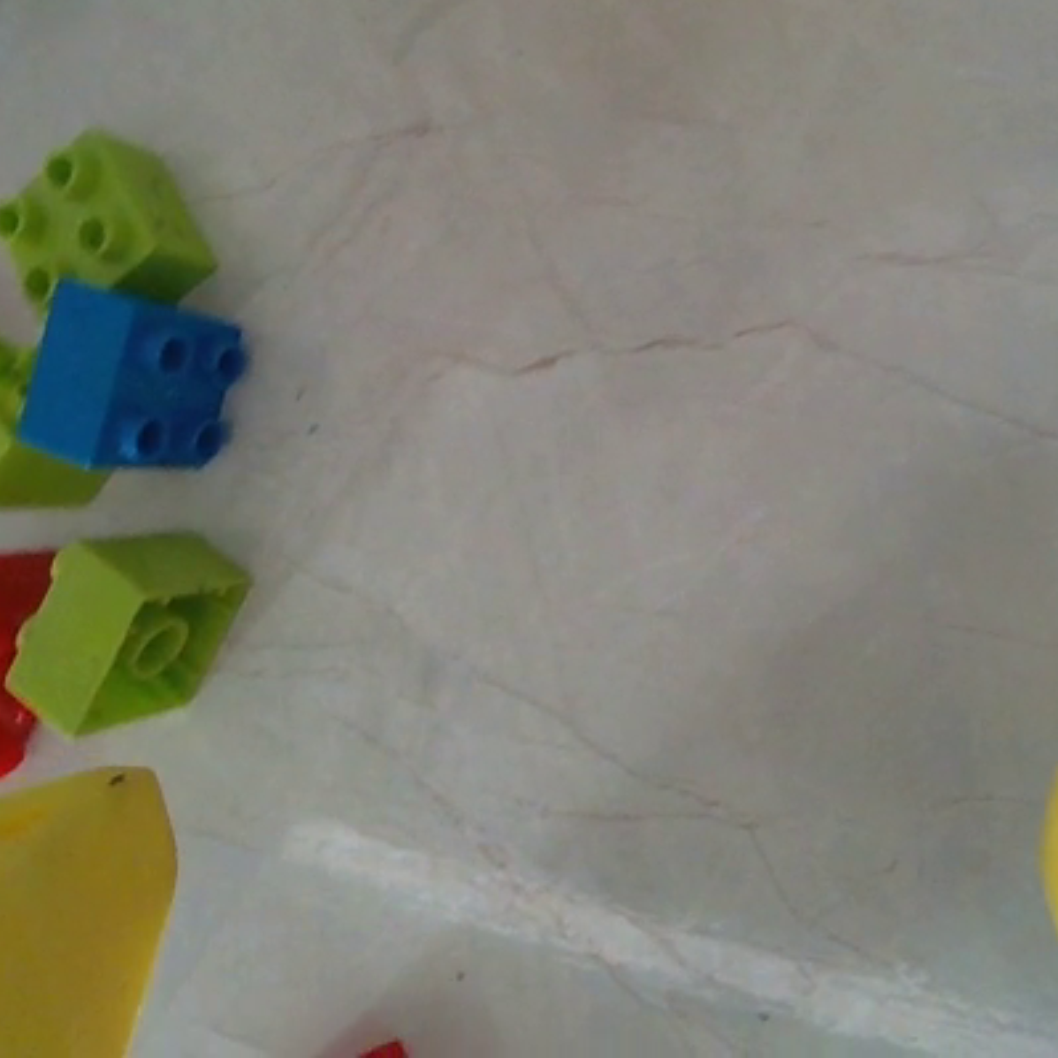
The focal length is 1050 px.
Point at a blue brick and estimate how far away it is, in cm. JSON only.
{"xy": [131, 383], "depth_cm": 19.1}
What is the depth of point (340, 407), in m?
0.208
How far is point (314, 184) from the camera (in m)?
0.213
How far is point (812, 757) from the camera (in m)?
0.175
